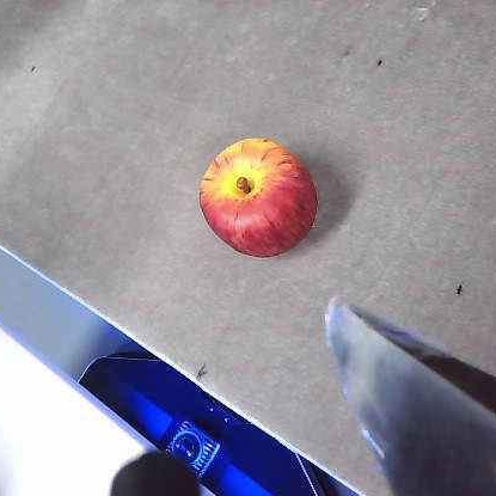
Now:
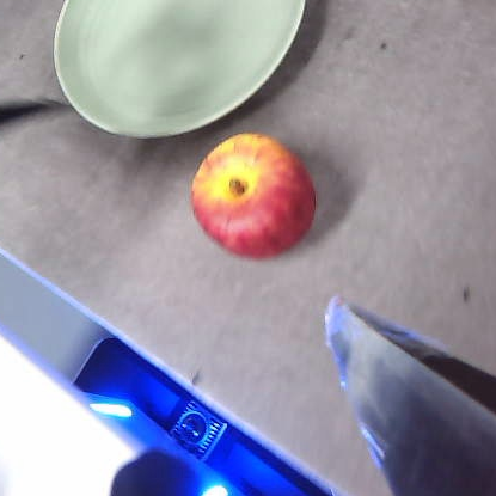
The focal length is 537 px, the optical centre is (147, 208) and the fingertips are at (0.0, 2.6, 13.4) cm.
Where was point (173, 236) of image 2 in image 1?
[179, 237]
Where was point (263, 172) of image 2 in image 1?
[269, 172]
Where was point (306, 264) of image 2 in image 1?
[308, 262]
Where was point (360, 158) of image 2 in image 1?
[358, 164]
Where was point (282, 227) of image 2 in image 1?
[287, 224]
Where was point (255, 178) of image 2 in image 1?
[261, 177]
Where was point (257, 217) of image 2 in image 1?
[263, 214]
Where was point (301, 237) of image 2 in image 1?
[303, 236]
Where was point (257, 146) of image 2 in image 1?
[264, 148]
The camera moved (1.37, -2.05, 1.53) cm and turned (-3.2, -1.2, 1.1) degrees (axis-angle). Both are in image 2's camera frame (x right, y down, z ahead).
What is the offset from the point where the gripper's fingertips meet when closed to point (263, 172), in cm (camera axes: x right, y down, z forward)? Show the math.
Match in image 1: (269, 172)
Lens distortion: small
With the camera's turn undone = (269, 172) rotated by (3.2, 1.2, -1.1) degrees = (281, 139)
Parallax in y = 139 - 172 = -33 px
Pixels from centre = 139 - 208 = -69 px
Depth = (focal length * move down - pixels from centre * move ahead) / parallax = (537 * (-2.05) - (-69) * 1.53) / (-33) = (-1100.85 - (-105.57)) / (-33) = -995.28 / (-33) = 30.2 cm
Right of the camera = (x - centre x) * depth / focal length = (263 - 147) * 30.2 / 537 = 6.5 cm
Down from the camera = (y - centre y) * depth / focal length = (172 - 208) * 30.2 / 537 = -2.0 cm
Offset = (right, down, depth) - fingertips = (6.5, -2.0, 30.2) - (0.0, 2.6, 13.4) = (6.5, -4.6, 16.8) cm
Is that point where the fingertips would close? no
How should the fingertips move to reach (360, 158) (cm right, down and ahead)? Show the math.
Match in image 1: (358, 164)
Lens distortion: small
With the camera's turn undone = (358, 164) rotated by (3.2, 1.2, -1.1) degrees = (371, 129)
Parallax in y = 129 - 158 = -29 px
Pixels from centre = 129 - 208 = -79 px
Depth = (focal length * move down - pixels from centre * move ahead) / parallax = (537 * (-2.05) - (-79) * 1.53) / (-29) = (-1100.85 - (-120.87)) / (-29) = -979.98 / (-29) = 33.8 cm
Right of the camera = (x - centre x) * depth / focal length = (360 - 147) * 33.8 / 537 = 13.4 cm
Down from the camera = (y - centre y) * depth / focal length = (158 - 208) * 33.8 / 537 = -3.1 cm
Offset = (right, down, depth) - fingertips = (13.4, -3.1, 33.8) - (0.0, 2.6, 13.4) = (13.4, -5.7, 20.4) cm
Is that point where the fingertips would close? no
